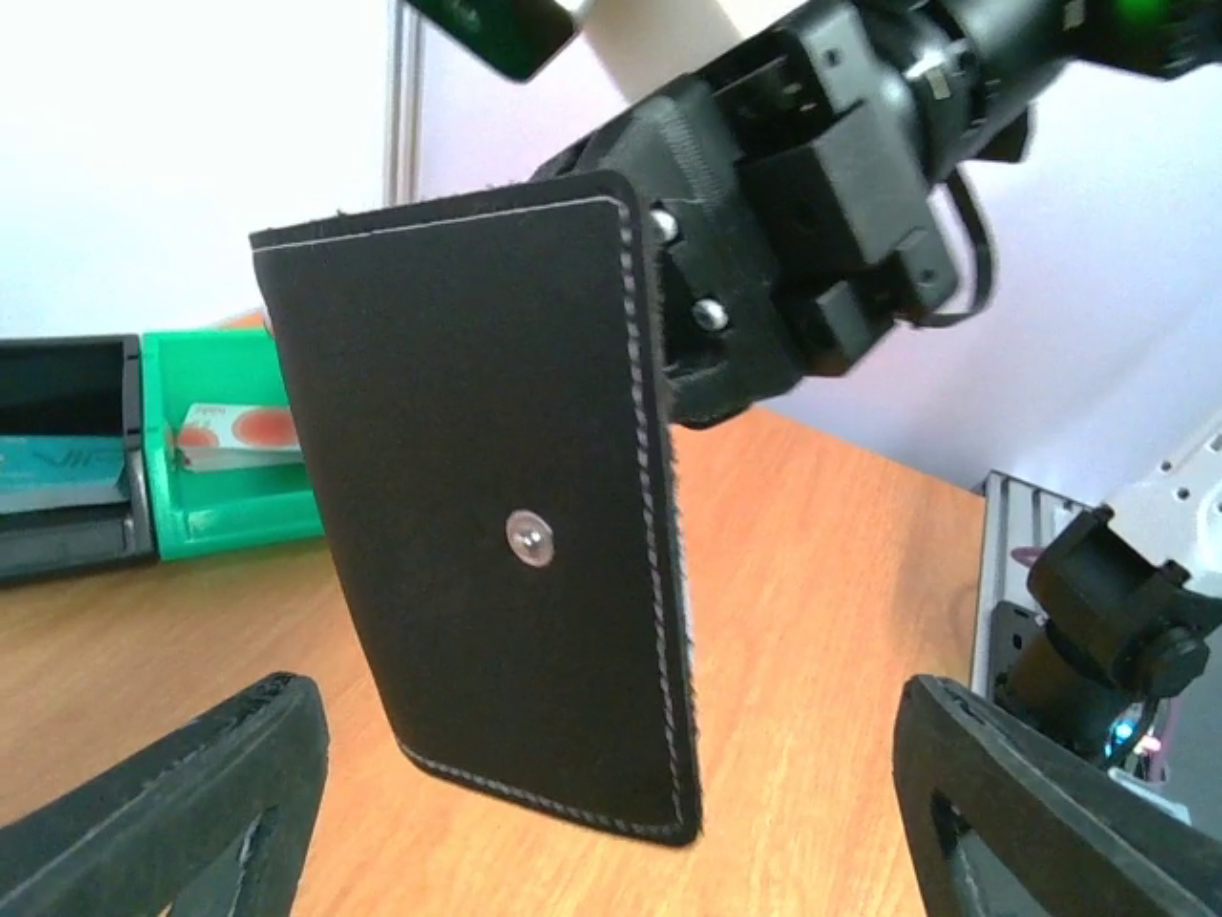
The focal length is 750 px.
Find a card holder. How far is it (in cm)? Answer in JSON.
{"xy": [468, 342], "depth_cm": 11.1}
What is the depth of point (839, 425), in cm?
78.0
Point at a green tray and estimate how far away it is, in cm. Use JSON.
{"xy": [218, 511], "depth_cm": 44.5}
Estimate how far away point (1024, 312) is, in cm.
65.7
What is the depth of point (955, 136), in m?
0.17
